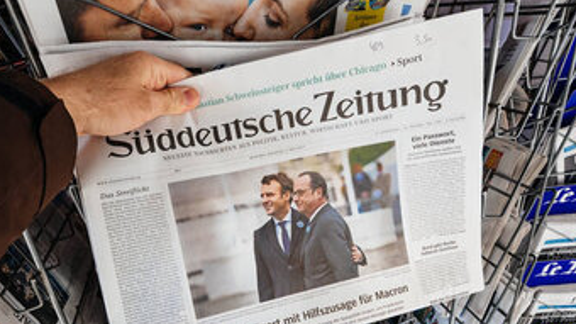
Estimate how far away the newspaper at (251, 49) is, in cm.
38.7
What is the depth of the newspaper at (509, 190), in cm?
53.0
